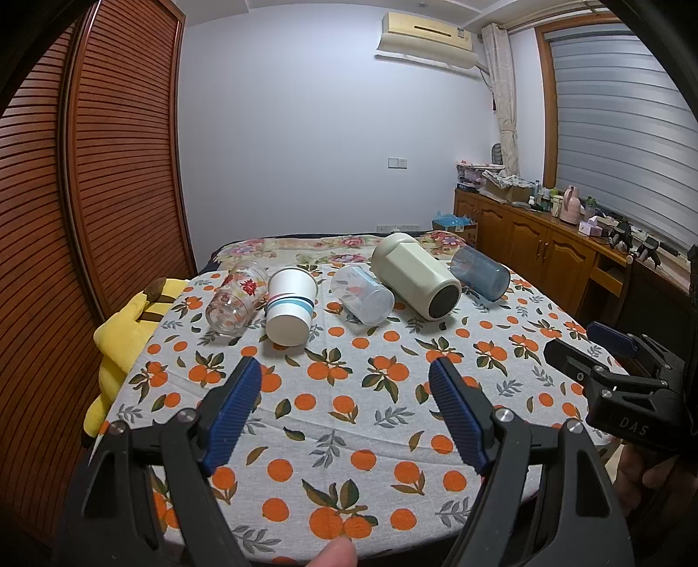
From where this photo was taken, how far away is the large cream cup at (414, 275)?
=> 353 millimeters.
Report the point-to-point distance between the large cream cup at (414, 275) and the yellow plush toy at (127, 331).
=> 555 millimeters.
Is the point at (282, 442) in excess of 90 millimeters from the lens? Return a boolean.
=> True
